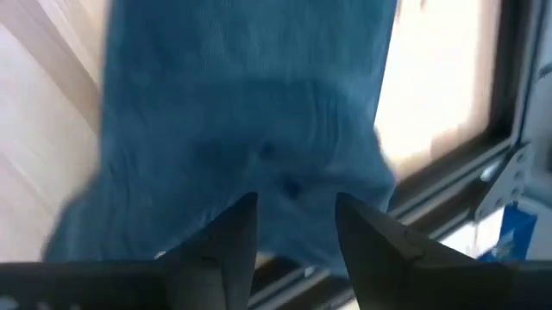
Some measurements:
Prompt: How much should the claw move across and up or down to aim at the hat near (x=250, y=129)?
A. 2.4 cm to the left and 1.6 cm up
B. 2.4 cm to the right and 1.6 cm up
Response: A

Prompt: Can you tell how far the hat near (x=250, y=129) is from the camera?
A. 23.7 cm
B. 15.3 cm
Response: B

